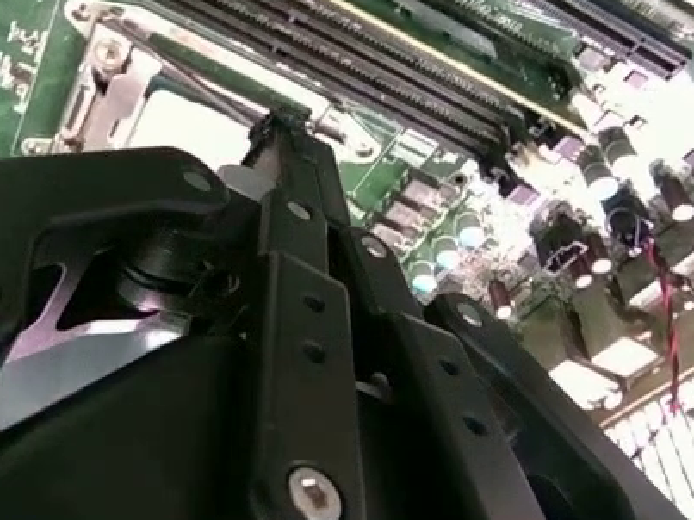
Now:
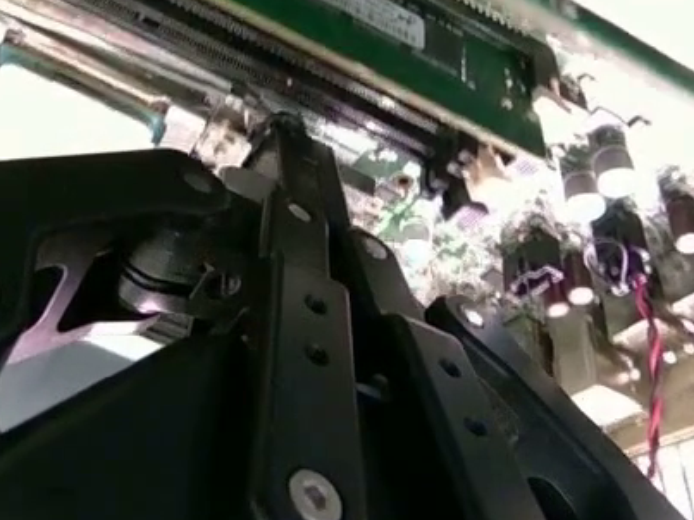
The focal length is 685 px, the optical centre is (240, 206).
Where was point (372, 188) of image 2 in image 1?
[437, 186]
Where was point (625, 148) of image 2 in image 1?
[629, 142]
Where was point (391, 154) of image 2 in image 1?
[452, 155]
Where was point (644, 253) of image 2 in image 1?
[650, 224]
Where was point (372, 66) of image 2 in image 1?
[471, 66]
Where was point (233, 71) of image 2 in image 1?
[338, 90]
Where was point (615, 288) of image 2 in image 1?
[631, 252]
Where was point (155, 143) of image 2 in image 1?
hidden
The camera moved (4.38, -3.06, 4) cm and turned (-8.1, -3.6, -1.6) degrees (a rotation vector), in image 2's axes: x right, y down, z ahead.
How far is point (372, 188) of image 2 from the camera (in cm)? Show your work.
Same point in image 1: (437, 186)
Lens distortion: small
Without the rotation = (437, 186) rotated by (8.1, 3.6, 1.6) degrees = (490, 93)
Disparity in x = 490 − 372 = 118 px
Pixels from centre = 490 − 240 = 250 px
Depth = (focal length × move right − pixels from centre × move ahead) / disparity = (685 × 4.38 − 250 × 4) / 118 = (3000.3 − 1000) / 118 = 2000.3 / 118 = 17.0 cm
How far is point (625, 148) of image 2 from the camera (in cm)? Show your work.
Same point in image 1: (629, 142)
Lens distortion: small
Without the rotation = (629, 142) rotated by (8.1, 3.6, 1.6) degrees = (701, 50)
Disparity in y = 50 − 148 = -98 px
Pixels from centre = 50 − 206 = -156 px
Depth = (focal length × move down − pixels from centre × move ahead) / disparity = (685 × (-3.06) − (-156) × 4) / (-98) = (-2096.1 − (-624)) / (-98) = -1472.1 / (-98) = 15.0 cm
